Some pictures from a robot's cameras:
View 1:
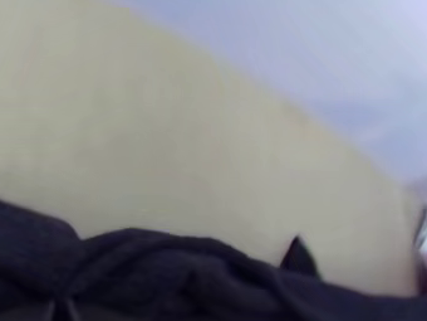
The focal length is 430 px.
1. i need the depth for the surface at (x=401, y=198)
64.5 cm
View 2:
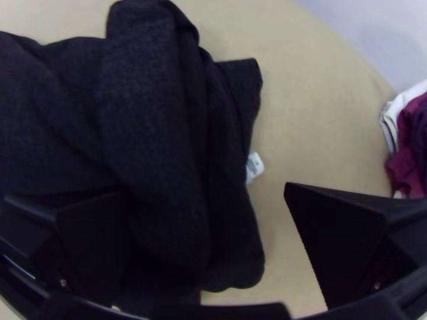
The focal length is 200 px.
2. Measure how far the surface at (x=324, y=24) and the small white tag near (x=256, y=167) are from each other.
25.1 cm
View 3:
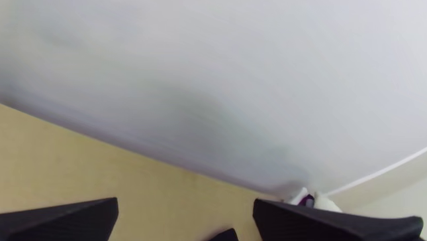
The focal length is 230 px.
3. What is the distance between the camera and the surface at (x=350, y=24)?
31.1 cm
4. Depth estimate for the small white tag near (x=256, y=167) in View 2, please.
14.2 cm
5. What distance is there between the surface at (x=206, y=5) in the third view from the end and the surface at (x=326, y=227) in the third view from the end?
26.6 cm
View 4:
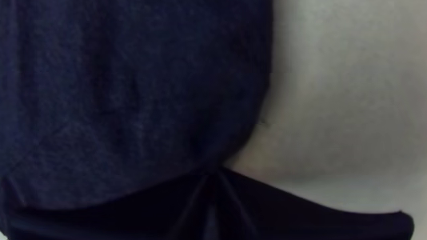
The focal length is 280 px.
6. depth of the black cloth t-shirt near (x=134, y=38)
10.5 cm
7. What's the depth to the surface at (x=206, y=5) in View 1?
45.7 cm
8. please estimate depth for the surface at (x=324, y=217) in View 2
6.9 cm
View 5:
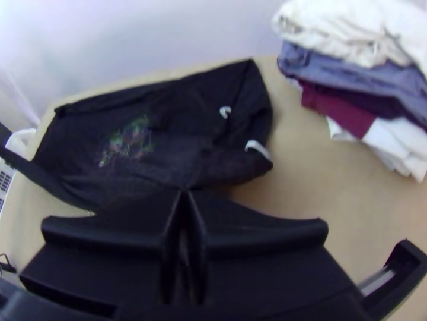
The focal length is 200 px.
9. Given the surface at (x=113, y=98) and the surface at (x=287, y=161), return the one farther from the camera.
the surface at (x=113, y=98)
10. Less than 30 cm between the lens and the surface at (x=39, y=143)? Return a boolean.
false
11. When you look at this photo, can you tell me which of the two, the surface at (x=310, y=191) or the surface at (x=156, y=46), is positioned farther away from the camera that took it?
the surface at (x=156, y=46)
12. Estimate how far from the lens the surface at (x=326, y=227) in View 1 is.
45.5 cm
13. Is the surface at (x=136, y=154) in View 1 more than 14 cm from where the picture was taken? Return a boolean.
true
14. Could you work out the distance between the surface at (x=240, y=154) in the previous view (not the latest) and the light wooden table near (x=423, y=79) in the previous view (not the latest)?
8.3 cm
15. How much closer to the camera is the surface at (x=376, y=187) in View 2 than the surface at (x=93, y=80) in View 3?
18.4 cm
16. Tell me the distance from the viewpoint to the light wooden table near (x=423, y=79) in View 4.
8.6 cm
